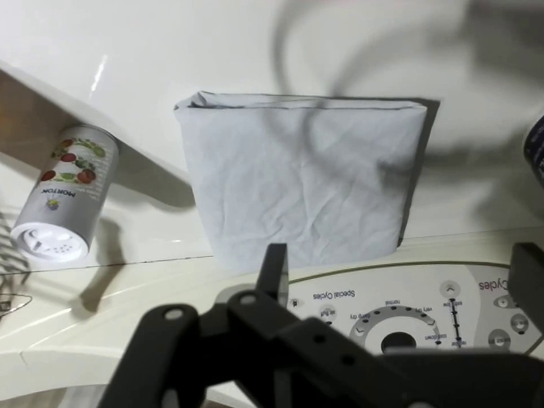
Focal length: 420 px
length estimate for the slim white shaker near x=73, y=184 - 9.8 cm
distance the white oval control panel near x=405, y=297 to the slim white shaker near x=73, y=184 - 30.2 cm
